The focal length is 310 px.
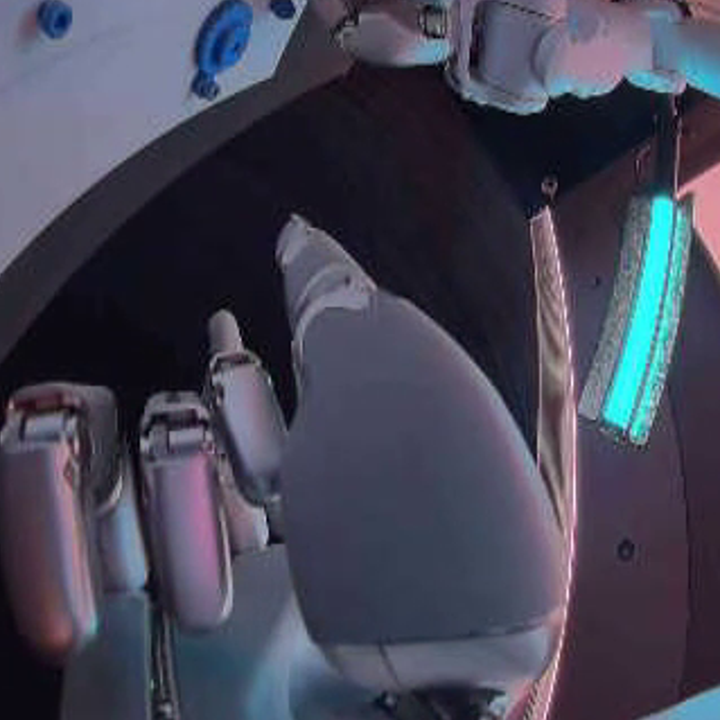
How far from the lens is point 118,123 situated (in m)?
0.15

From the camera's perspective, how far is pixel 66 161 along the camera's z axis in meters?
0.13

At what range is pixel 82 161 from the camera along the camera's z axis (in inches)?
5.56

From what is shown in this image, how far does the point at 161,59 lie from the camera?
151 mm

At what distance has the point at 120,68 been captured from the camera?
0.12 meters

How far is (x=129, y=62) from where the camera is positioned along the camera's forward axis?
0.409ft

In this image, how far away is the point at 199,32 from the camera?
0.541 ft
